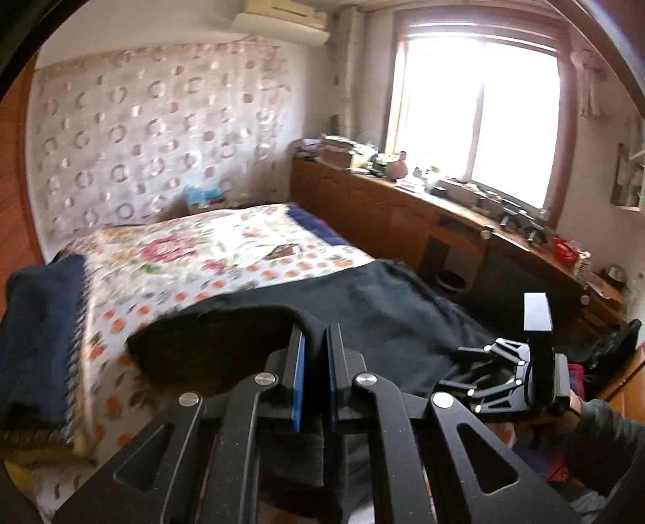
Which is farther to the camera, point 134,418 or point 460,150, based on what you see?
point 460,150

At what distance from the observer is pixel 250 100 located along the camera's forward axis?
1.629 meters

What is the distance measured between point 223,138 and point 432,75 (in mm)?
1742

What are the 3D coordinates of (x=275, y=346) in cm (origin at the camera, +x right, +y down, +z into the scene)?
(-2.6, 4.8, 15.5)

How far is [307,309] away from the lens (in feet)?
1.143

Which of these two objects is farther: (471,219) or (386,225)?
(386,225)

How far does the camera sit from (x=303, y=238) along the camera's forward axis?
3.897 feet

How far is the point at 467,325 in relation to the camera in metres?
0.341

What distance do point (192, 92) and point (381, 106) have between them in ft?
4.935

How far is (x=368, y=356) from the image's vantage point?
28.6 centimetres

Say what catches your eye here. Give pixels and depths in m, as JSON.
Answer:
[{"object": "black garment", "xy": [387, 315], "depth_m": 0.345}, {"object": "bed", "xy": [181, 250], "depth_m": 0.957}]

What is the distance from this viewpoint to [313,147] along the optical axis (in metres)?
1.965

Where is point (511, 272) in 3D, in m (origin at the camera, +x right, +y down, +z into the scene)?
(0.626, 0.005, 0.617)

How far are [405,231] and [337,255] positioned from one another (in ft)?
3.493

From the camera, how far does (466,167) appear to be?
1.398 m

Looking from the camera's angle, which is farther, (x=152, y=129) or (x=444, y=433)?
(x=152, y=129)

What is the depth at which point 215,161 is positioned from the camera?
5.756 ft

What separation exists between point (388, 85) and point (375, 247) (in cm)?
136.5
